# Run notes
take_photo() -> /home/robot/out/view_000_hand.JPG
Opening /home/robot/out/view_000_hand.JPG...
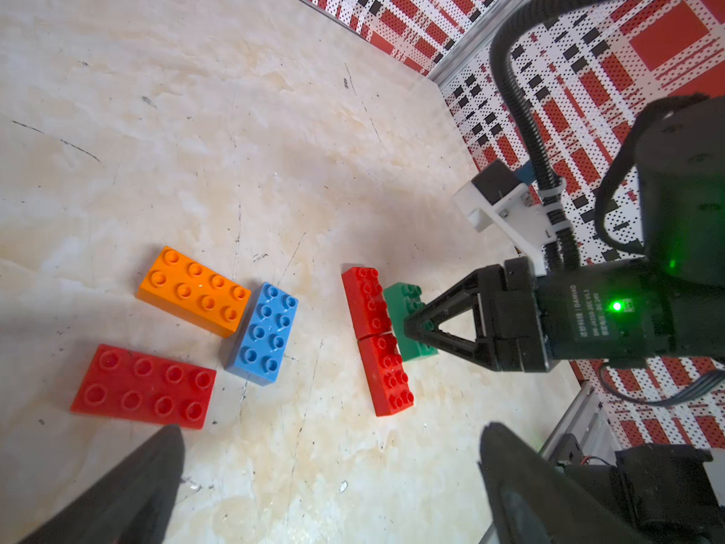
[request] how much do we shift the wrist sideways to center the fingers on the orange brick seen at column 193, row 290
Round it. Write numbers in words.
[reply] nine centimetres to the left
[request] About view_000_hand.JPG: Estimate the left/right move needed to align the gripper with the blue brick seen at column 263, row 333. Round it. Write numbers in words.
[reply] five centimetres to the left
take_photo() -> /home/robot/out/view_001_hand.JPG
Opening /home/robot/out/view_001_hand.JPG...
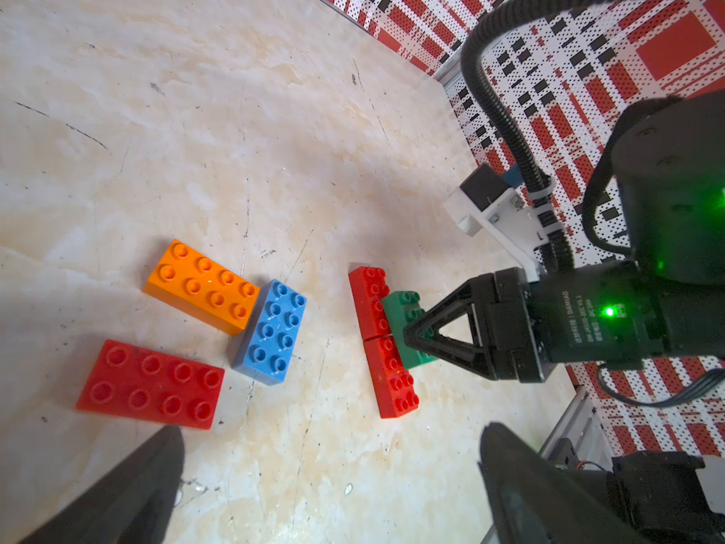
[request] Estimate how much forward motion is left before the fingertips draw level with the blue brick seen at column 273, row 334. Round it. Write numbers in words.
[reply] ten centimetres
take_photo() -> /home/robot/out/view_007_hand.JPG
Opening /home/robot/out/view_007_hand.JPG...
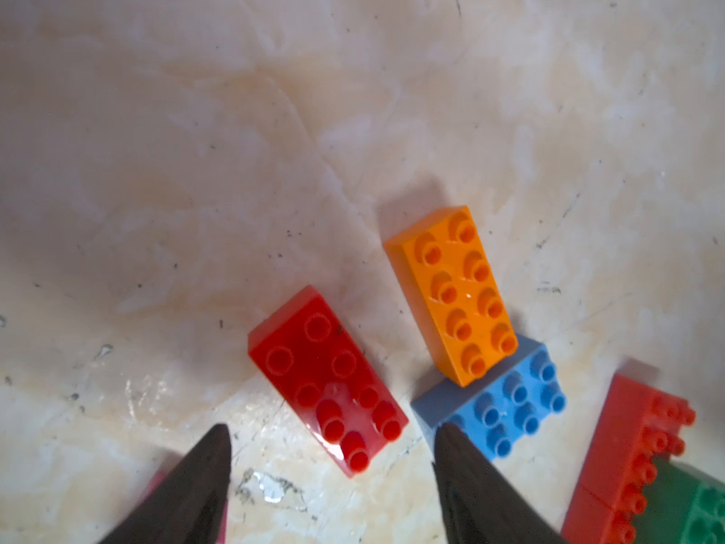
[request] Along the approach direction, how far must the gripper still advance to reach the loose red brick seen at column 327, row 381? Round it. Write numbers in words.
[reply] two centimetres
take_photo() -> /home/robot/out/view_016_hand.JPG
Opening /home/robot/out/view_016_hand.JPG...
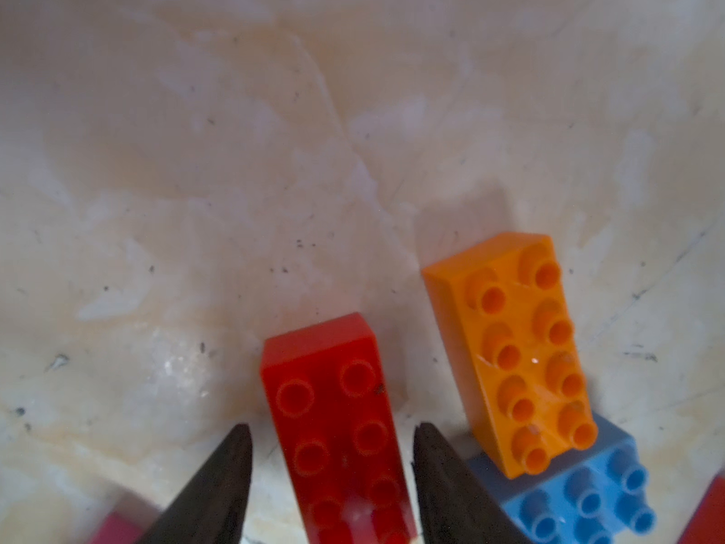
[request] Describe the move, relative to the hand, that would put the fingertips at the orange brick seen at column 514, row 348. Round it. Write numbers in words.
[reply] five centimetres to the right, three centimetres up, zero centimetres forward
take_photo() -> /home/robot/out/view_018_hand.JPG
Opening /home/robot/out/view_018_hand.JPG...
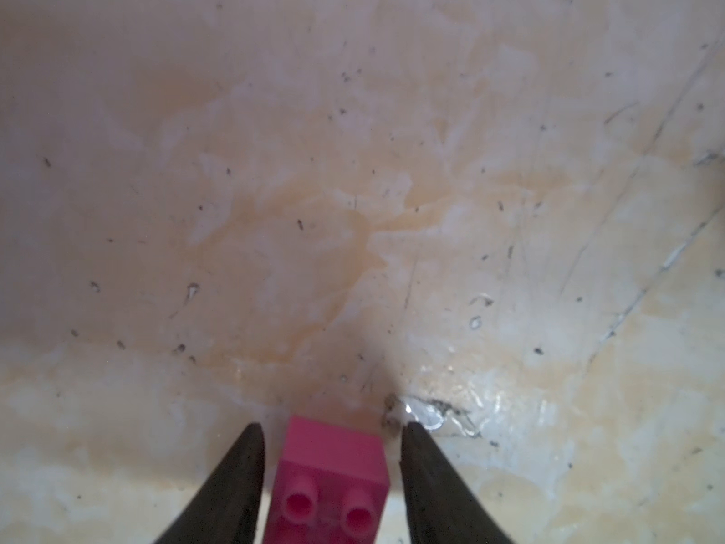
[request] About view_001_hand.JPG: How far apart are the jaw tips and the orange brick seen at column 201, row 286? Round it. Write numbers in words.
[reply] thirteen centimetres
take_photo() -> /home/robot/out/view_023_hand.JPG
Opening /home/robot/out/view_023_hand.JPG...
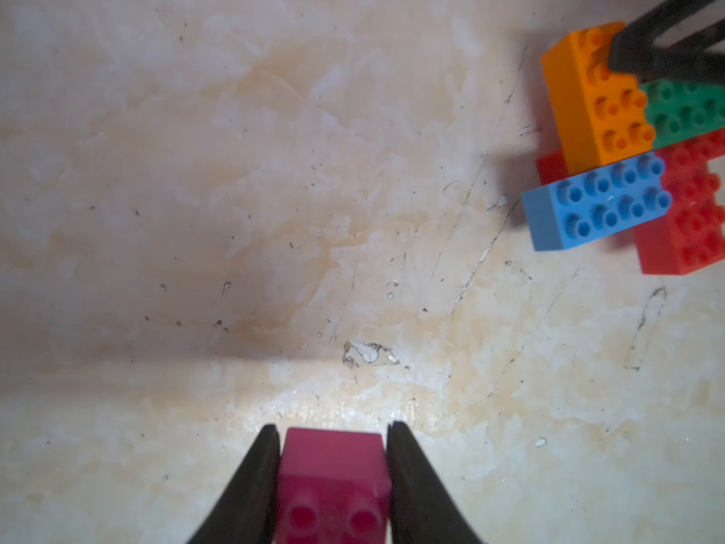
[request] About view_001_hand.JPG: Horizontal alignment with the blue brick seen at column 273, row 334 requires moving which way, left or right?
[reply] left
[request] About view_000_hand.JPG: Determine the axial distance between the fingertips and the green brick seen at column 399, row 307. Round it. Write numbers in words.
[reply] eighteen centimetres
